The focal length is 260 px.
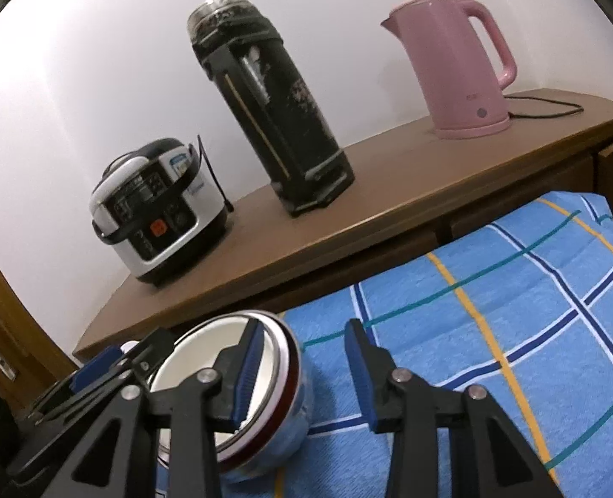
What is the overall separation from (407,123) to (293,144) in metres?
0.40

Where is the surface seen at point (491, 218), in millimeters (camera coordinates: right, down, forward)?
(208, -37, 238)

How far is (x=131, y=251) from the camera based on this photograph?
330 mm

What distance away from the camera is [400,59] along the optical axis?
18.53 inches

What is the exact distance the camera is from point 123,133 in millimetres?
530

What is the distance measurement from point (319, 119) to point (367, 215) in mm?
149

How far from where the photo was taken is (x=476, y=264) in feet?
0.62

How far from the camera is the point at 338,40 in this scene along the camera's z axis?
45.5 centimetres

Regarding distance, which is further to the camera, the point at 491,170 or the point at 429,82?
the point at 429,82

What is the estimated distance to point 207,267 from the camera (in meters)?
0.34

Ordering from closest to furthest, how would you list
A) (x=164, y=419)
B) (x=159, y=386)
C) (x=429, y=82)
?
(x=164, y=419) → (x=159, y=386) → (x=429, y=82)

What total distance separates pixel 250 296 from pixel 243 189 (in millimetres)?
407

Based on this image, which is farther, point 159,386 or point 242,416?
point 159,386

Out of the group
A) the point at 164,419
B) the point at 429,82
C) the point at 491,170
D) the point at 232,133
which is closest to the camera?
the point at 164,419

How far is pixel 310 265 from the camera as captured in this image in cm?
26.5

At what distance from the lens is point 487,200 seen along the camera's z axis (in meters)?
0.23

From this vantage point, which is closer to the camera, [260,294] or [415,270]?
[415,270]

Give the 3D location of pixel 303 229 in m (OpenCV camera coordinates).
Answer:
(-0.003, -0.022, 0.295)

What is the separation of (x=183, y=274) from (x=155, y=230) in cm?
8.3

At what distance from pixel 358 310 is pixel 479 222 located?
171mm

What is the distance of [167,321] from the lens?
30.2 centimetres

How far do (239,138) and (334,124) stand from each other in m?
0.23

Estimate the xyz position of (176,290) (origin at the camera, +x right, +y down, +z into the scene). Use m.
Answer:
(-0.182, 0.056, 0.332)
